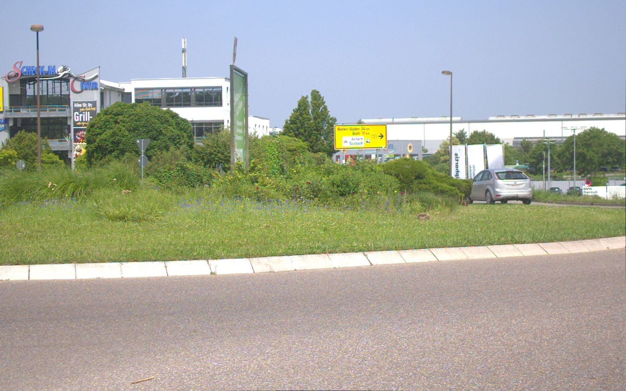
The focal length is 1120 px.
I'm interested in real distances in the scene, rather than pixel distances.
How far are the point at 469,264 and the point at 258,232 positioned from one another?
343 centimetres

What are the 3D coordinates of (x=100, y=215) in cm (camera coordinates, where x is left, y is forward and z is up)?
(339, 1798, -38)

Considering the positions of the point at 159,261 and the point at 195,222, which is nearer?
the point at 159,261

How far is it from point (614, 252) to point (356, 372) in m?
9.25

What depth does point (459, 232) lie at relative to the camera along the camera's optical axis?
16904 millimetres

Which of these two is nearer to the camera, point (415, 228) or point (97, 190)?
point (415, 228)

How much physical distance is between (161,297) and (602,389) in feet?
16.9

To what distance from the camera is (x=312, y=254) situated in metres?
13.6

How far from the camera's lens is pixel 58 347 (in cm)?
856

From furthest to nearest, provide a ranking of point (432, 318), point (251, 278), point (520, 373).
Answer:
1. point (251, 278)
2. point (432, 318)
3. point (520, 373)

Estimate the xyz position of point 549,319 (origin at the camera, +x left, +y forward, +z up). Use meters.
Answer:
(-2.09, 9.80, -1.12)

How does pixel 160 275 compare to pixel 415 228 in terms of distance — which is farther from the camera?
pixel 415 228

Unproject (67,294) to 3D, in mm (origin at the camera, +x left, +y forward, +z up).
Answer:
(2485, 11397, -1044)

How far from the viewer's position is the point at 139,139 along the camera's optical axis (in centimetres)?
6037

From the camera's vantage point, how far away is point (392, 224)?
706 inches

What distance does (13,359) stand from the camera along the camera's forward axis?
803 centimetres

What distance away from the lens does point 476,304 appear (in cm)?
1064

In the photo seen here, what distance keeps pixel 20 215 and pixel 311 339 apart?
1172cm

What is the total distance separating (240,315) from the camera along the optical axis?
32.4ft

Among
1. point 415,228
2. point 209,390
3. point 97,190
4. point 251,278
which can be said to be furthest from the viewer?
point 97,190

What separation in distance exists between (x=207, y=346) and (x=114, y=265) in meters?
4.50

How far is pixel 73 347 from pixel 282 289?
137 inches

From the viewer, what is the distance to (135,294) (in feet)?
37.0
